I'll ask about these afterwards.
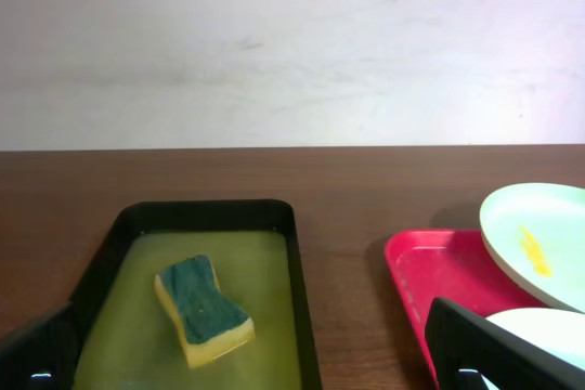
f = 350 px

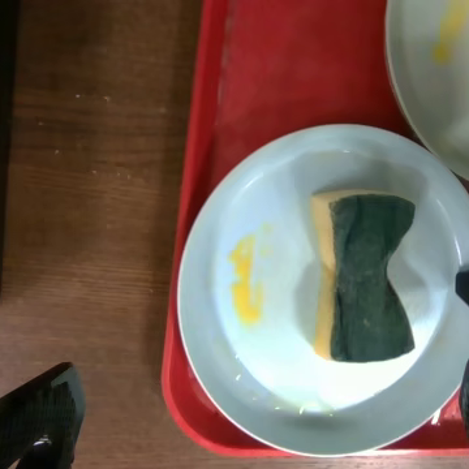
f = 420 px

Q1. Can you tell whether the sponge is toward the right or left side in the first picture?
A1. Left

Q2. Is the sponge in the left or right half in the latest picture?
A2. Right

